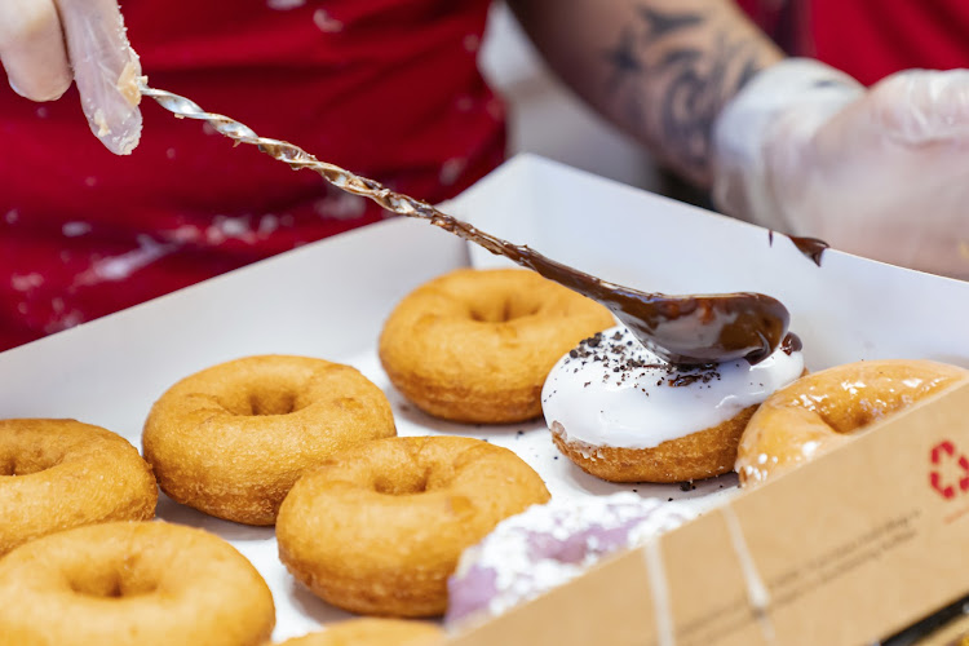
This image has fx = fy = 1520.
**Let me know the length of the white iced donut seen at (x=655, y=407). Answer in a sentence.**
At its longest, the white iced donut seen at (x=655, y=407) measures roughly 8.7 cm.

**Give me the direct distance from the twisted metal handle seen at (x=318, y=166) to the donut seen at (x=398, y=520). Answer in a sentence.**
Taking depth into account, the twisted metal handle seen at (x=318, y=166) and the donut seen at (x=398, y=520) are 13.0 cm apart.

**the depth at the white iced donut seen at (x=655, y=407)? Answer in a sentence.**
In camera coordinates, the white iced donut seen at (x=655, y=407) has a depth of 50.8 cm.

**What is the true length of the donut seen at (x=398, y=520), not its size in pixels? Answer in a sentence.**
Measured end to end, the donut seen at (x=398, y=520) is approximately 7.9 cm.

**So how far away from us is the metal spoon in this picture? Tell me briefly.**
The metal spoon sits 49.5 cm from the camera.

